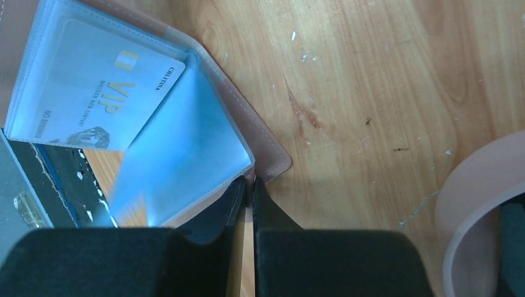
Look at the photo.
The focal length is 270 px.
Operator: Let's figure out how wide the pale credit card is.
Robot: 6.3 cm
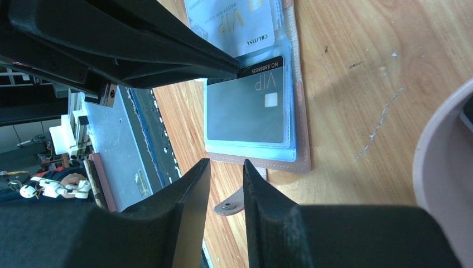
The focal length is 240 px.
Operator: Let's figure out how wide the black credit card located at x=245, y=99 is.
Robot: 5.2 cm
